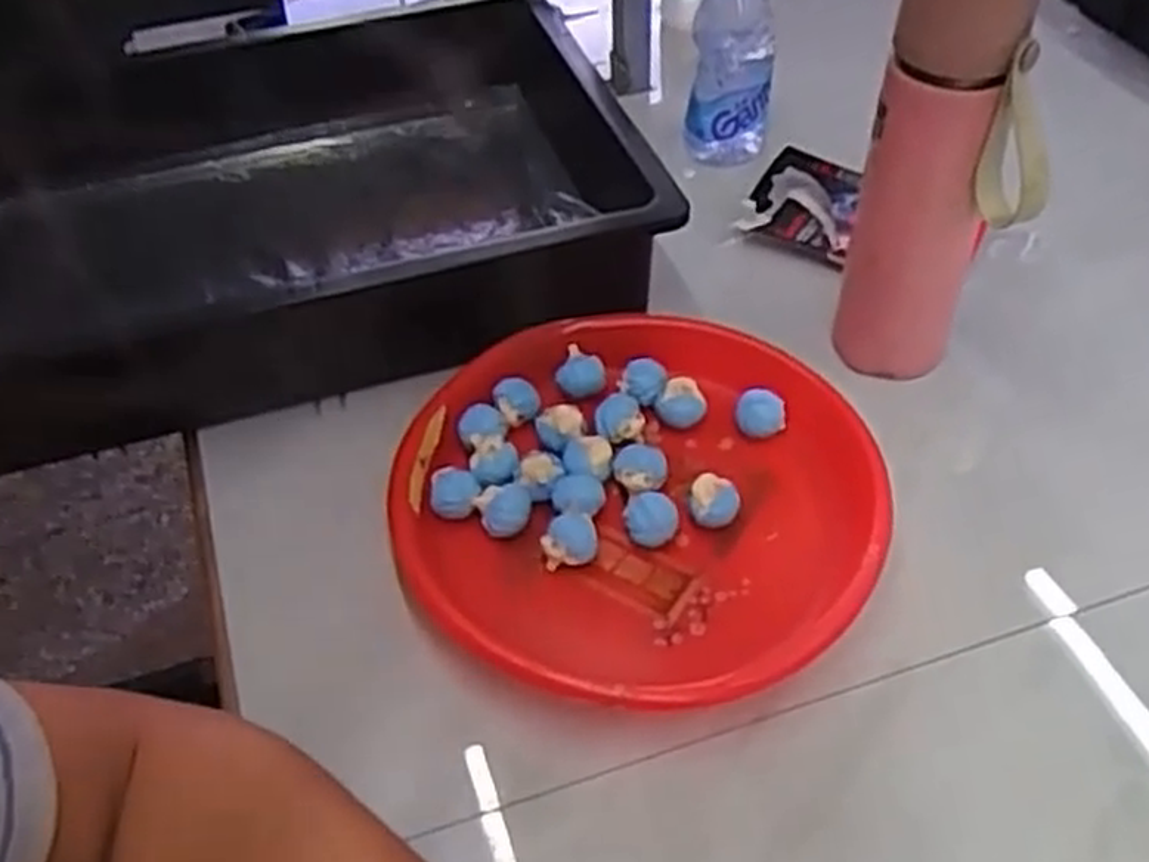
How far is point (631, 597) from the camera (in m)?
0.568
